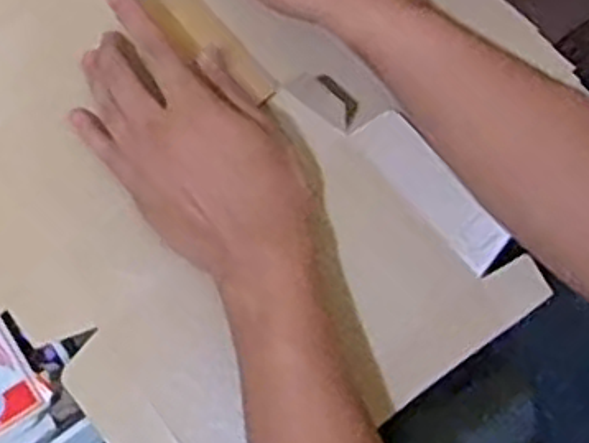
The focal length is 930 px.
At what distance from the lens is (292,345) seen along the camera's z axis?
17.59 inches

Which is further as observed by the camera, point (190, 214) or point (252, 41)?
point (252, 41)

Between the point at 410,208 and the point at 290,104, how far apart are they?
0.306 feet

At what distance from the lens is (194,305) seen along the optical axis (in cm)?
51.8

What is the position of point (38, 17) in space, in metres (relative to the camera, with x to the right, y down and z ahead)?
(-0.160, -0.127, 0.564)

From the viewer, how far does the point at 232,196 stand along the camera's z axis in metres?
0.475

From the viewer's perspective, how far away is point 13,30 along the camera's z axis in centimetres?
55.9

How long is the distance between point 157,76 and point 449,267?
0.638 ft

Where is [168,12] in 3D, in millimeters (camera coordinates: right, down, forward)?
(-78, -128, 559)

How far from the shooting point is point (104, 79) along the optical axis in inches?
20.62

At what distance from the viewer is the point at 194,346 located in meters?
0.510

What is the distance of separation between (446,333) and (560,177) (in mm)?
113

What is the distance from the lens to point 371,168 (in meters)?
0.541

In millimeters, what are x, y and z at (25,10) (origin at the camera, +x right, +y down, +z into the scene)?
(-168, -131, 563)

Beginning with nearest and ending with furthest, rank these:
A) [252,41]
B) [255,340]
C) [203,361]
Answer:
[255,340], [203,361], [252,41]

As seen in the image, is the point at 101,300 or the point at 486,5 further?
the point at 486,5

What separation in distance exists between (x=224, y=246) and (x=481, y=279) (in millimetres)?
146

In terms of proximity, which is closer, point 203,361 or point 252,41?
point 203,361

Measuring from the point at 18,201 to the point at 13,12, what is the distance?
12.4 centimetres

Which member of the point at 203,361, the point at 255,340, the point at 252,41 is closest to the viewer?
the point at 255,340

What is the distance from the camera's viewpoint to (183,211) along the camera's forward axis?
48.7 centimetres

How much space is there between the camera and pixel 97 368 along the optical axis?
499 mm

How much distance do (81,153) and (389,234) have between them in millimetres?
186
